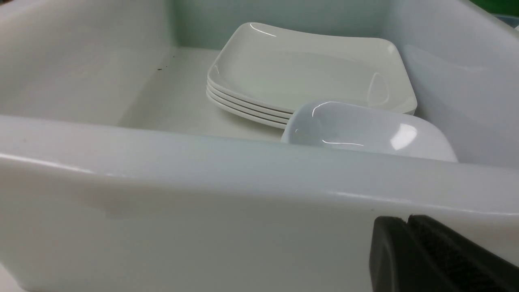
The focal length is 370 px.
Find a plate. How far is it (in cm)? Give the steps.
Location: (282, 68)
Edges: (215, 60), (411, 85)
Size in the image = √((411 - 215)² + (85 - 60)²) = 198 px
Real size ≈ 23.8 cm
Distance from the camera = focal length · real size / size in the image = 370 · 23.8 / 198 = 44.5 cm
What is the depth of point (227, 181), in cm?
11.9
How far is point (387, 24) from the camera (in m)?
0.552
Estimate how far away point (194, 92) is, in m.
0.467
